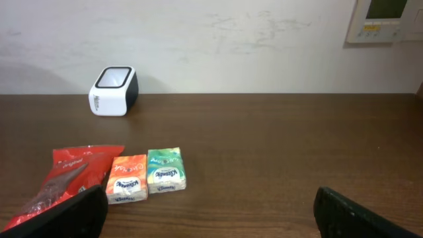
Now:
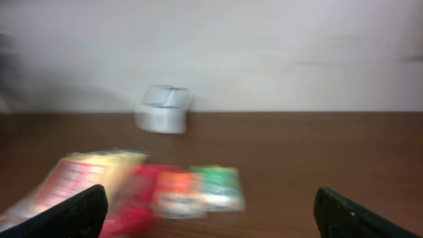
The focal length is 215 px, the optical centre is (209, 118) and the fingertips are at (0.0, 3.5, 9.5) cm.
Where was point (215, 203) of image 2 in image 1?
[158, 184]
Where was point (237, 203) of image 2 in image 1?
[181, 183]
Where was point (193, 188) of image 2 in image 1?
[138, 170]
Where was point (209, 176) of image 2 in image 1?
[155, 157]
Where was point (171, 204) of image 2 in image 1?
[115, 188]
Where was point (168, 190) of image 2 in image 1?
[114, 174]
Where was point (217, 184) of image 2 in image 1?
[161, 164]
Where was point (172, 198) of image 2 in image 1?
[116, 182]
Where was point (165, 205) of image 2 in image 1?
[111, 189]
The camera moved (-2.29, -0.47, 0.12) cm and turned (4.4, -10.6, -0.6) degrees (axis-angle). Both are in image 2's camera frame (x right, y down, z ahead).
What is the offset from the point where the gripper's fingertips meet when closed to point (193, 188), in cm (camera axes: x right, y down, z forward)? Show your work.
Match in image 1: (138, 170)
Lens distortion: small
Corrected for the turn = (138, 170) rotated by (-4.4, 10.6, 0.6) degrees = (178, 185)
Disparity in x = 178 - 193 = -15 px
Pixels from centre = 178 - 209 = -31 px
Depth = (focal length * move right - pixels from centre * move ahead) / disparity = (215 * (-2.29) - (-31) * 0.12) / (-15) = (-492.35 - (-3.72)) / (-15) = -488.63 / (-15) = 32.6 cm
Right of the camera = (x - centre x) * depth / focal length = (193 - 209) * 32.6 / 215 = -2.4 cm
Down from the camera = (y - centre y) * depth / focal length = (188 - 118) * 32.6 / 215 = 10.6 cm
From the fingertips = (right, down, depth) - fingertips = (-2.4, 10.6, 32.6) - (0.0, 3.5, 9.5) = (-2.4, 7.1, 23.1) cm
Between the fingers? no
